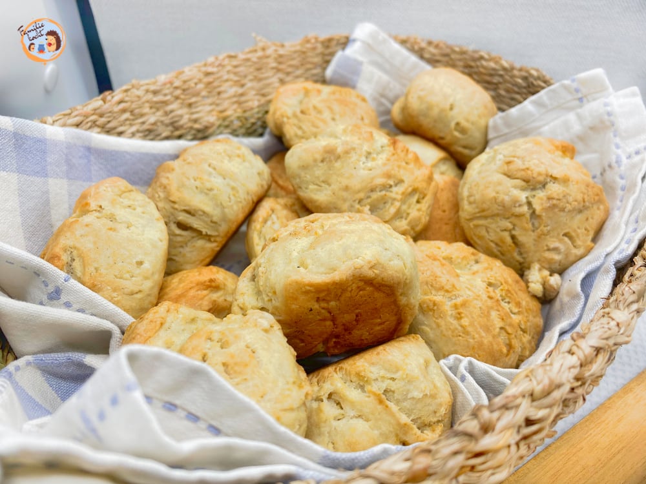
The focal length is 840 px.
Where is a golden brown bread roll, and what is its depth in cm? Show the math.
Position in the image: (333, 282)
Edges: (238, 284), (417, 281)
Span in the image = sqrt((417 - 238)^2 + (284 - 281)^2) = 179 px
Actual span ≈ 7.5 cm
Distance = focal length * actual span / span in the image = 840 * 7.5 / 179 = 35.2 cm
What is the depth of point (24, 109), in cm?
44.3
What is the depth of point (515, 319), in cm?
39.6
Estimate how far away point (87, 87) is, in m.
0.492
